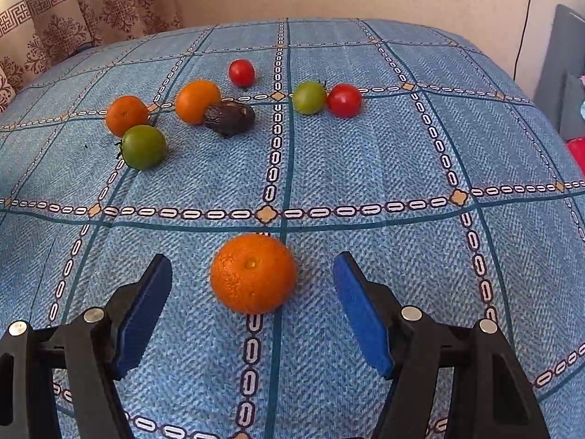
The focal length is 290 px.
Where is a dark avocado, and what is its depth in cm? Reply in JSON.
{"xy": [230, 118], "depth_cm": 20.3}
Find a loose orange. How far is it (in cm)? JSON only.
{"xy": [253, 274], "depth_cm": 11.5}
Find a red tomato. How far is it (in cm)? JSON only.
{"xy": [241, 73], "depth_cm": 25.3}
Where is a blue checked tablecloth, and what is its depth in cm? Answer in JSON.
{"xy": [395, 164], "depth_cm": 17.8}
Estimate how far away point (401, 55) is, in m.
0.274
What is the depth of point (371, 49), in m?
0.299
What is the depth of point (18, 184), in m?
0.217
